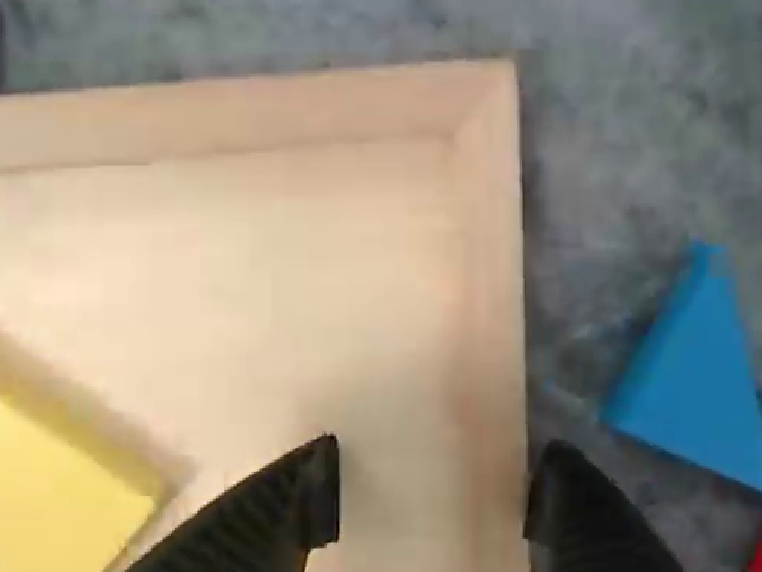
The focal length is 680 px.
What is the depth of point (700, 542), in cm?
13.5
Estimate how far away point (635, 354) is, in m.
0.13
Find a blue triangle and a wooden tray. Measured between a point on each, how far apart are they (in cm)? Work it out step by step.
Blue triangle: pixel (687, 397), depth ~ 12.1 cm
Wooden tray: pixel (209, 274), depth ~ 12.3 cm
Gap in the image plane ~ 8.7 cm
Depth gap = 12.3 - 12.1 = 0.2 cm
Straight-line distance = sqrt(gap in the image plane**2 + depth gap**2) = sqrt(8.7**2 + 0.2**2) = 8.7 cm
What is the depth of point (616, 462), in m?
0.13
